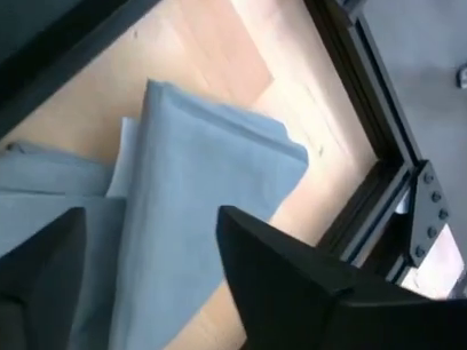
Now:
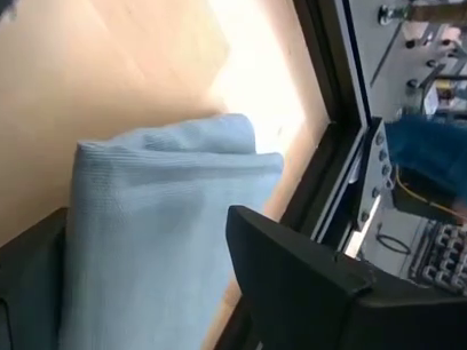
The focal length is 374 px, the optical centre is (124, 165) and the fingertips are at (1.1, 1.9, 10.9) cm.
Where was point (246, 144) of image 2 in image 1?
[273, 130]
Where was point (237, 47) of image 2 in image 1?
[279, 79]
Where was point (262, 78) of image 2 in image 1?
[302, 106]
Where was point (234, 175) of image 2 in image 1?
[254, 140]
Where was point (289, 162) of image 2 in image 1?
[331, 181]
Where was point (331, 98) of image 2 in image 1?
[374, 138]
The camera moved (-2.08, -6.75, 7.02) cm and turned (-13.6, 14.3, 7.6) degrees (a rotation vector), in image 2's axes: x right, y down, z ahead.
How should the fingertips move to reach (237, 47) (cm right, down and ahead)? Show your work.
In image 1: (279, 79)
Lens distortion: small
Corrected for the turn = (279, 79) rotated by (13.6, -14.3, -7.6) degrees = (168, -27)
Parallax in y = -27 - 47 = -74 px
Pixels from centre = -27 - 165 = -192 px
Depth = (focal length * move down - pixels from centre * move ahead) / parallax = (374 * (-6.75) - (-192) * 7.02) / (-74) = (-2524.5 - (-1347.84)) / (-74) = -1176.66 / (-74) = 15.9 cm
Right of the camera = (x - centre x) * depth / focal length = (237 - 124) * 15.9 / 374 = 4.8 cm
Down from the camera = (y - centre y) * depth / focal length = (47 - 165) * 15.9 / 374 = -5.0 cm
From the fingertips = (right, down, depth) - fingertips = (4.8, -5.0, 15.9) - (1.1, 1.9, 10.9) = (3.7, -6.9, 5.0) cm
Between the fingers? no
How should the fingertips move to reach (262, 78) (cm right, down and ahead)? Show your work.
In image 1: (302, 106)
Lens distortion: small
Corrected for the turn = (302, 106) rotated by (13.6, -14.3, -7.6) degrees = (191, 1)
Parallax in y = 1 - 78 = -77 px
Pixels from centre = 1 - 165 = -164 px
Depth = (focal length * move down - pixels from centre * move ahead) / parallax = (374 * (-6.75) - (-164) * 7.02) / (-77) = (-2524.5 - (-1151.28)) / (-77) = -1373.22 / (-77) = 17.8 cm
Right of the camera = (x - centre x) * depth / focal length = (262 - 124) * 17.8 / 374 = 6.6 cm
Down from the camera = (y - centre y) * depth / focal length = (78 - 165) * 17.8 / 374 = -4.1 cm
From the fingertips = (right, down, depth) - fingertips = (6.6, -4.1, 17.8) - (1.1, 1.9, 10.9) = (5.5, -6.0, 6.9) cm
Between the fingers? no
